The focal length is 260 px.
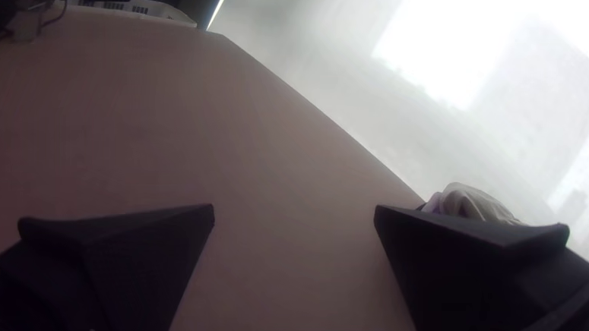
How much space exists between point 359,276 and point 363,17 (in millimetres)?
711

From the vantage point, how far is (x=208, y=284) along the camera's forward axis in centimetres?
17.9

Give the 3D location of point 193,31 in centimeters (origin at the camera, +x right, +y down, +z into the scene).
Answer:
(-34.1, -44.2, 74.2)

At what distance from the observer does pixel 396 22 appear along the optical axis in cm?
61.2

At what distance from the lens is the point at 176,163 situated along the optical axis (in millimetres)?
263

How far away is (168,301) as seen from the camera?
69mm

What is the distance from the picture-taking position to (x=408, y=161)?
0.651 meters

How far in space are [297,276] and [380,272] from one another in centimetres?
11.3

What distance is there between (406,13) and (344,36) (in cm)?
20.7

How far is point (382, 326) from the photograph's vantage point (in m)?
0.213

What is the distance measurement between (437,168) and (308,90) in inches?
18.33

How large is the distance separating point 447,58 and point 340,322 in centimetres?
64.0

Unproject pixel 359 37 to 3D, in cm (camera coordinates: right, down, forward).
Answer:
(19.2, -37.7, 69.0)

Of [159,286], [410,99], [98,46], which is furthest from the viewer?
[410,99]

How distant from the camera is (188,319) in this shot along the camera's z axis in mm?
148

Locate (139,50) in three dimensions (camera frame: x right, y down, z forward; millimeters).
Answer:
(-326, -233, 436)

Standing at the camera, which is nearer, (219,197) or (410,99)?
(219,197)

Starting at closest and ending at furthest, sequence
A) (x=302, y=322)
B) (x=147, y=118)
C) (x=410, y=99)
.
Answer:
1. (x=302, y=322)
2. (x=147, y=118)
3. (x=410, y=99)

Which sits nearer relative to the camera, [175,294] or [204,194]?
[175,294]

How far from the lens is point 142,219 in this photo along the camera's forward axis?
6.5 cm

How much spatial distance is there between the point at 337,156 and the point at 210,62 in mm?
372

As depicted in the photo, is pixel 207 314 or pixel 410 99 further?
pixel 410 99

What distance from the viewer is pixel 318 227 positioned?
29.7cm
